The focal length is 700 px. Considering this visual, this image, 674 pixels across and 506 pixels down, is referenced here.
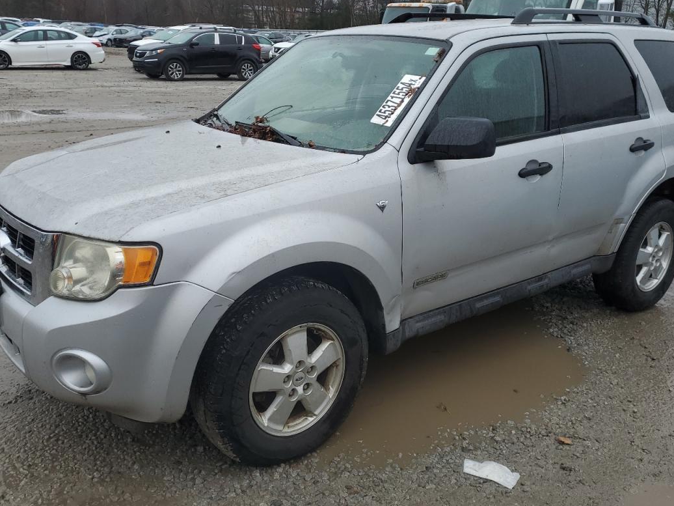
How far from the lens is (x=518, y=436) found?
3.32 m

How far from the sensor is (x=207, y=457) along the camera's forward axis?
10.2 ft

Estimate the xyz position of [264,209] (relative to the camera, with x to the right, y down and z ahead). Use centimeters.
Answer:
(-28, -17, 270)

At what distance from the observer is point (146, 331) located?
2.49 meters

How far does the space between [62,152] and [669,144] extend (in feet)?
12.0

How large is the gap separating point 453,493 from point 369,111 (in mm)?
1769

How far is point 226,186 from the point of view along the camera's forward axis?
2.79 metres

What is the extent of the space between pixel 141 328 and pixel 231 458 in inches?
29.8

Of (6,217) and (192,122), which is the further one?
(192,122)

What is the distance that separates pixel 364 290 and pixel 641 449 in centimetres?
150

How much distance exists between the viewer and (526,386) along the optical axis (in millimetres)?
3802

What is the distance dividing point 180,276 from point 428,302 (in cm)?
137

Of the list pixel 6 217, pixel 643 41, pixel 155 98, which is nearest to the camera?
pixel 6 217

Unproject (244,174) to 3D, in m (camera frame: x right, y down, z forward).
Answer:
(-0.39, -0.33, 2.91)

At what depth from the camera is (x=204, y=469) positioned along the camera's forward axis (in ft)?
9.88

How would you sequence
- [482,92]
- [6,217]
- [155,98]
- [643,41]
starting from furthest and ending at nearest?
1. [155,98]
2. [643,41]
3. [482,92]
4. [6,217]

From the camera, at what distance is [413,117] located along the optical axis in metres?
3.20

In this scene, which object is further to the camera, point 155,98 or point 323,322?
point 155,98

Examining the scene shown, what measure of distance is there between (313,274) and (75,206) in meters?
1.00

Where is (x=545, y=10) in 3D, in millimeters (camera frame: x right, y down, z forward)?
(1249, -1454, 4117)

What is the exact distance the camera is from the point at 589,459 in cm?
316

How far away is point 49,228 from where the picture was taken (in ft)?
8.52

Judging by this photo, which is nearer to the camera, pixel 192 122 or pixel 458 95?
pixel 458 95
